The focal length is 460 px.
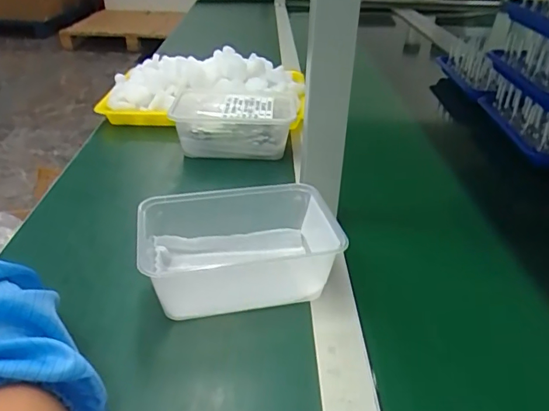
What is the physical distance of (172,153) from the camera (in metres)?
0.632

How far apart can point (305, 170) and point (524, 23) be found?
1.625 ft

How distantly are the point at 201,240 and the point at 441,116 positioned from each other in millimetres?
863

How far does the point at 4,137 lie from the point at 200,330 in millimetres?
1886

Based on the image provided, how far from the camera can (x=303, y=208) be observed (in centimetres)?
46.8

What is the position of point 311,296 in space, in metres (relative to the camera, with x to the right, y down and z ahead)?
(0.032, 0.080, 0.406)

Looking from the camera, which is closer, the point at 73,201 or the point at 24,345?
the point at 24,345

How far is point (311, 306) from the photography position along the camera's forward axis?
405 mm

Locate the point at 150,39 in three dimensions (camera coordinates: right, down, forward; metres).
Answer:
(-0.683, -0.914, 2.557)

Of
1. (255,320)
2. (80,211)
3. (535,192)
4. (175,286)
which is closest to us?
(175,286)

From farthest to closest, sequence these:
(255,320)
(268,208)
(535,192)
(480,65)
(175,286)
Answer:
(480,65) > (535,192) > (268,208) > (255,320) > (175,286)

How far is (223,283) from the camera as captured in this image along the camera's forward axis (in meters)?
0.366

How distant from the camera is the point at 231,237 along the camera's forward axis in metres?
0.462

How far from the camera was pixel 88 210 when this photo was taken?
0.520 m

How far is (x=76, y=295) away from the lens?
407mm

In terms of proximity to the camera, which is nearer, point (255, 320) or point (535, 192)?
point (255, 320)

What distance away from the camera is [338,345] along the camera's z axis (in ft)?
1.224

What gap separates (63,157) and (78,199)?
1461 mm

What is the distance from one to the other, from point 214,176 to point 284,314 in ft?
0.885

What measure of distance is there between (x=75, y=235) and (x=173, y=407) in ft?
0.795

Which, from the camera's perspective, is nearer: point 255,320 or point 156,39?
point 255,320

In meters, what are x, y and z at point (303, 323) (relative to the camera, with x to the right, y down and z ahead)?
(0.024, 0.099, 0.392)

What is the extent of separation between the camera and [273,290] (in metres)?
0.387
